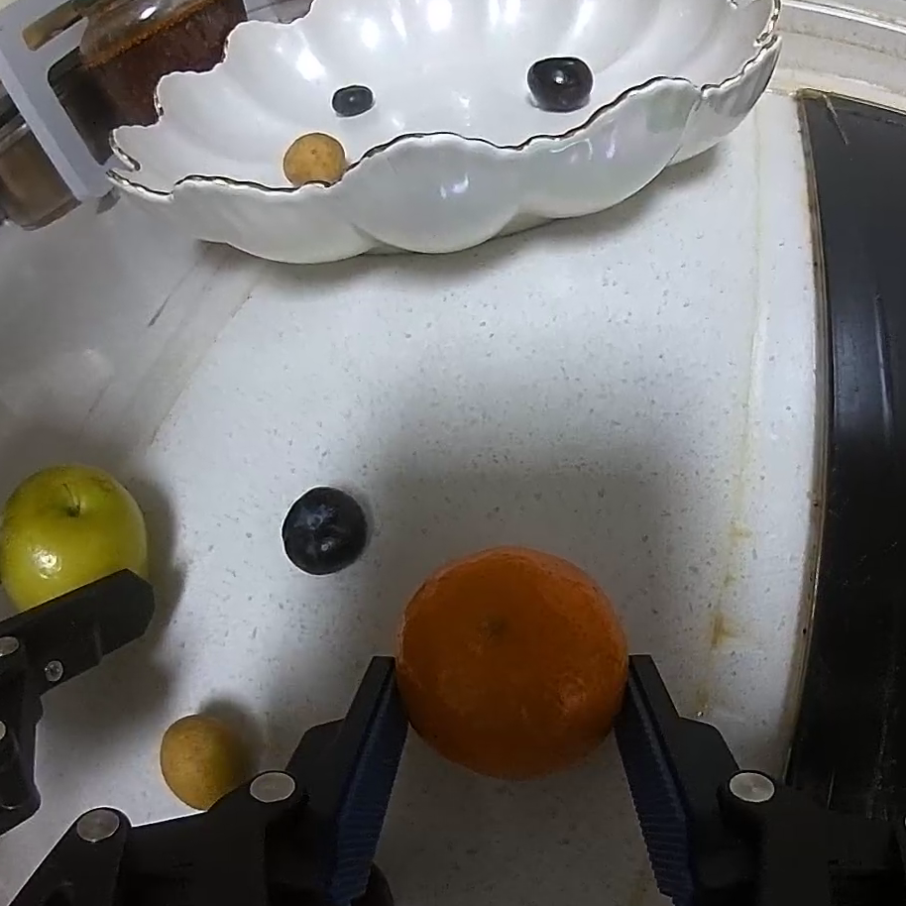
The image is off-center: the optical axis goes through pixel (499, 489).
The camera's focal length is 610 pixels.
Hey, could you tell me where the apple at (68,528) sits relative to the gripper camera? Give me x, y, z in centimetres, with the axes defined as x right, y up, z backward.
[-11.1, -0.6, -12.5]
